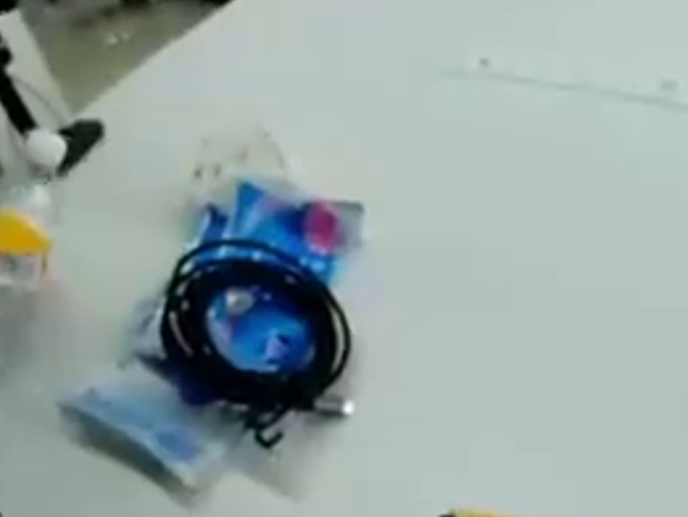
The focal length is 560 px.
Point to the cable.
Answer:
(254,325)

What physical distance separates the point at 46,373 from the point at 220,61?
0.501 meters

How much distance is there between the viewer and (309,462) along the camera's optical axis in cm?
27.7

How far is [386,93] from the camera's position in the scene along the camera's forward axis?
0.546 metres

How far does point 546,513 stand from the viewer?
0.235 meters

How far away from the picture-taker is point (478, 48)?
0.590 metres

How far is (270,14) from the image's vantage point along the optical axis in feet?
2.700

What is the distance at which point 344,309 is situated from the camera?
0.352 m

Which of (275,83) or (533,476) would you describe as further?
(275,83)

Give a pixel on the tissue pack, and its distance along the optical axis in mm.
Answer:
(159, 423), 292 mm

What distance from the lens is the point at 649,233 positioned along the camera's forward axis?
1.140 ft

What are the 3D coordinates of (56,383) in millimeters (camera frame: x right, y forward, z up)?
(-195, 341, -89)

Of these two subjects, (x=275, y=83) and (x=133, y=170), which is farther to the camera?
(x=275, y=83)

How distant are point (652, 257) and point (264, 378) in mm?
261

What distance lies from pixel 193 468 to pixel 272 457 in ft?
0.139

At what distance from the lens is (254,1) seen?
909 millimetres

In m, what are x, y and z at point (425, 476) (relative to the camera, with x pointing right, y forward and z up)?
(0.045, 0.262, -0.106)

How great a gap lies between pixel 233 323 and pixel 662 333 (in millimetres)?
262

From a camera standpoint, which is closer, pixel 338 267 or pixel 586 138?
pixel 338 267
